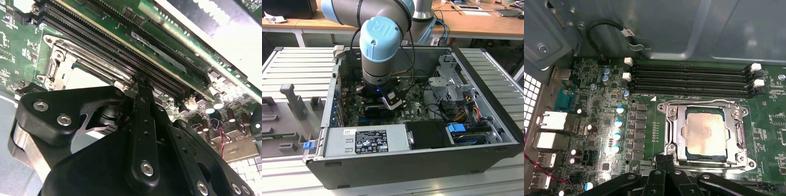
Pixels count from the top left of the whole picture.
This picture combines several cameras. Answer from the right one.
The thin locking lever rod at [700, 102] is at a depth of 18.2 centimeters.
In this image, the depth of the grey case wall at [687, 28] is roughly 15.9 centimeters.
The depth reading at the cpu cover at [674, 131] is 17.0 centimeters.
